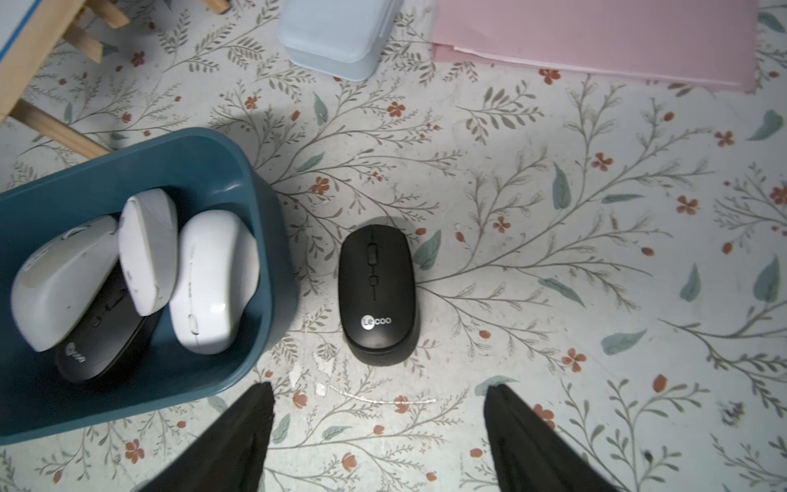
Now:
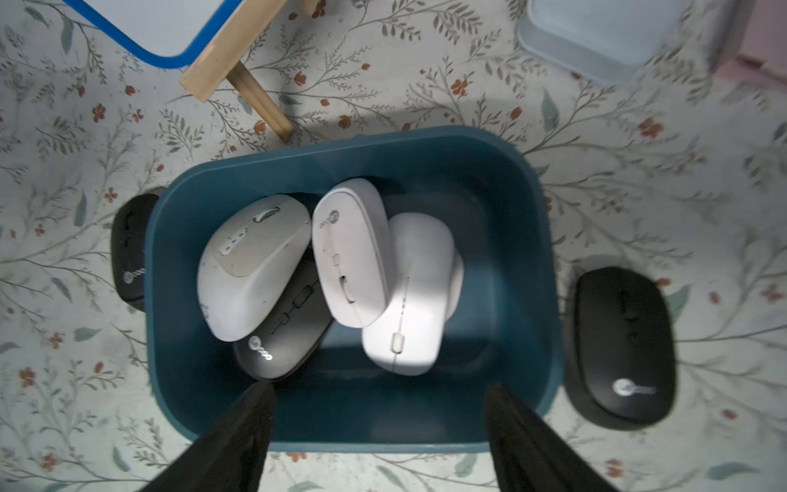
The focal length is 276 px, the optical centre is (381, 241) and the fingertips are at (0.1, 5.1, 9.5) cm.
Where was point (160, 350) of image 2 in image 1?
out of view
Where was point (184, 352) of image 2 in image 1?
[8, 372]
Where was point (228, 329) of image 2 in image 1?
[38, 339]
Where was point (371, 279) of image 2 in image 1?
[143, 267]
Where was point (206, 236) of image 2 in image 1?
[21, 260]
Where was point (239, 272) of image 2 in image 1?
[34, 283]
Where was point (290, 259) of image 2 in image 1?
[95, 268]
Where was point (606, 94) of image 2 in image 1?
[360, 88]
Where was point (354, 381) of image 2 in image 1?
[178, 369]
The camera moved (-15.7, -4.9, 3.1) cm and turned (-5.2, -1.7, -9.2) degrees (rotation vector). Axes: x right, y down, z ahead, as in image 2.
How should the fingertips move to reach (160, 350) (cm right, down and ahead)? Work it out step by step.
Same point in image 1: out of view, so can't triangulate
Depth ~ 17.8 cm
Right of the camera ~ -14.2 cm
Down from the camera ~ 6.6 cm
Offset = (right, down, depth) - fingertips = (-14.2, 6.6, 17.8) - (0.1, 5.1, 9.5) = (-14.3, 1.5, 8.3) cm
Between the fingers? no
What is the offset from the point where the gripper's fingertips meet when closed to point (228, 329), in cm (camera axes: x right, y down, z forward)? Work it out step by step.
Same point in image 1: (38, 339)
Lens distortion: small
Corrected for the turn = (38, 339) rotated by (5.2, 1.7, 9.2) degrees = (55, 257)
Disparity in x = 55 - 228 = -173 px
Pixels from centre = 55 - 381 = -326 px
Depth = (focal length * move right - pixels from centre * move ahead) / disparity = (276 * (-15.7) - (-326) * 3.1) / (-173) = (-4333.2 - (-1010.6)) / (-173) = -3322.6 / (-173) = 19.2 cm
Right of the camera ~ -10.7 cm
Down from the camera ~ 5.8 cm
Offset = (right, down, depth) - fingertips = (-10.7, 5.8, 19.2) - (0.1, 5.1, 9.5) = (-10.8, 0.7, 9.7) cm
Between the fingers? no
